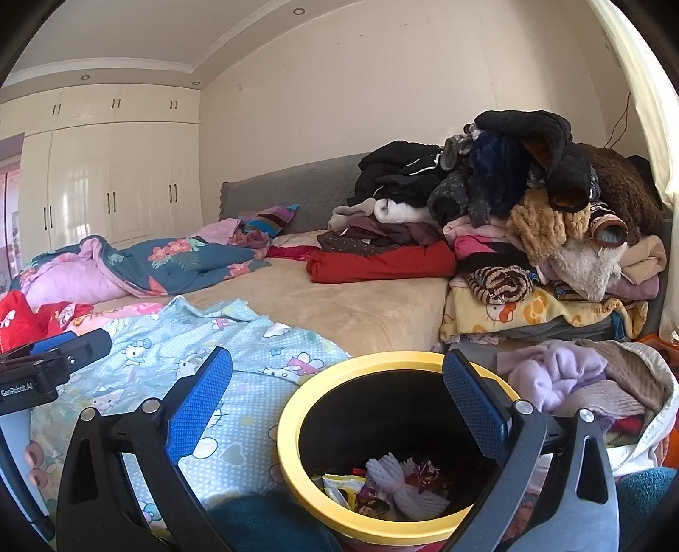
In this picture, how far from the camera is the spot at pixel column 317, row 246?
55.1 inches.
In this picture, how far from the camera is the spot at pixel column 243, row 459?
8.9 inches.
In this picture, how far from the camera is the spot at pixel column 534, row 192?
22.8 inches.
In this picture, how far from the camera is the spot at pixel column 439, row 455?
12.9 inches.
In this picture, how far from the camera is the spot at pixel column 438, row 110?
52.5 inches.
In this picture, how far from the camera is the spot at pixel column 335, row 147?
70.9 inches.
